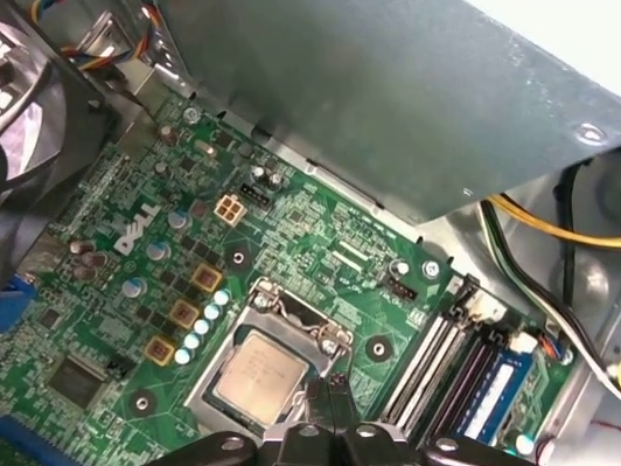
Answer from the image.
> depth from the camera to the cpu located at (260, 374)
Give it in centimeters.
20.3 centimeters.
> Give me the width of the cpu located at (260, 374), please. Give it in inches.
roughly 1.2 inches
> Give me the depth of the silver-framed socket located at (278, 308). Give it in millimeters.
Close to 209 millimeters.
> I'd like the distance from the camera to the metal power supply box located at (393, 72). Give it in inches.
I'd estimate 4.5 inches.
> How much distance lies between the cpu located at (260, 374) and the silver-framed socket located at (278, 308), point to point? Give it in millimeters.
That's roughly 29 millimeters.
